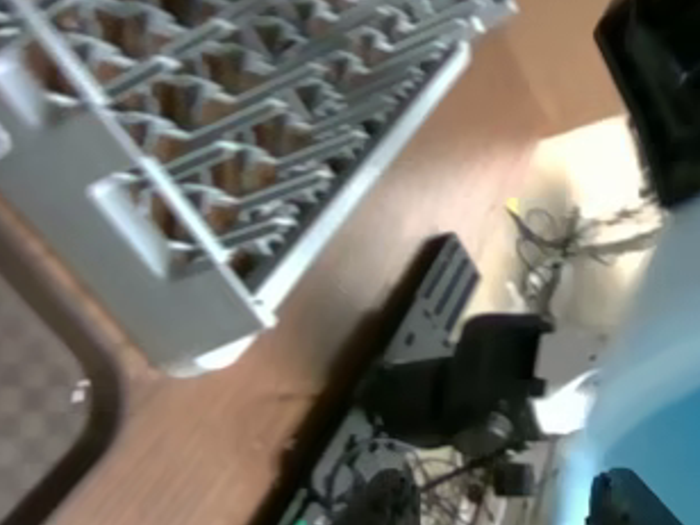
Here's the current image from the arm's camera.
Operator: closer one? point <673, 382> / point <546, 255>
a. point <546, 255> b. point <673, 382>
Robot: b
Operator: How far off is point <85, 360> from whoever took this picture?
a. 0.44 metres b. 0.20 metres
Robot: a
Operator: distance camera point <335, 278>
a. 0.61 metres b. 0.43 metres
Robot: a
Operator: If you measured from the camera, would point <676, 139> or point <498, 401> be closer?
a. point <498, 401> b. point <676, 139>
Robot: b
